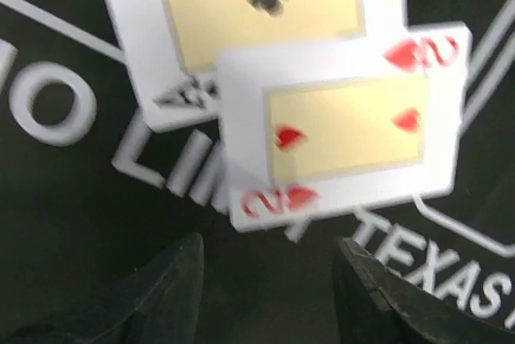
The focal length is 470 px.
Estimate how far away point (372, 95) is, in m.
0.158
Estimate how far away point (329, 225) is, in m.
0.176
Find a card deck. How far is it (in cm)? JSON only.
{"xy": [335, 126], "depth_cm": 15.9}
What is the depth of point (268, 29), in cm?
14.0
